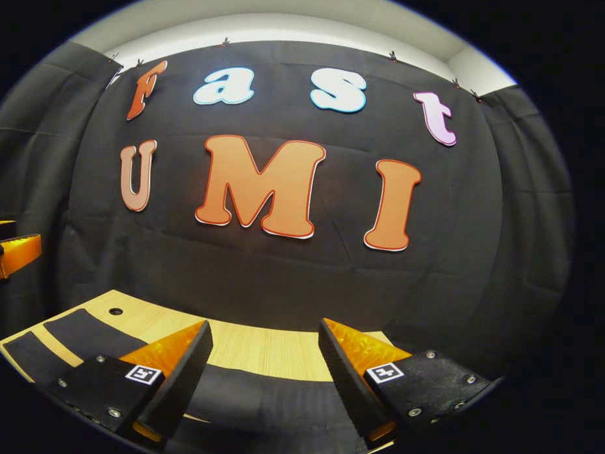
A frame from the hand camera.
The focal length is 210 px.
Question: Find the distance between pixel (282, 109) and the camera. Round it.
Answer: 47 cm

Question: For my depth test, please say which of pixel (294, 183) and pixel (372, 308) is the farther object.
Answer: Pixel (372, 308)

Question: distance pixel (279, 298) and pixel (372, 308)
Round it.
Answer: 30 cm

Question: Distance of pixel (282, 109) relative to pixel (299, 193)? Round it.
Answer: 26 cm

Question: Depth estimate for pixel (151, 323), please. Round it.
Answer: 51 cm

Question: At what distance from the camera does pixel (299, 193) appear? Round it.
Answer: 51 cm

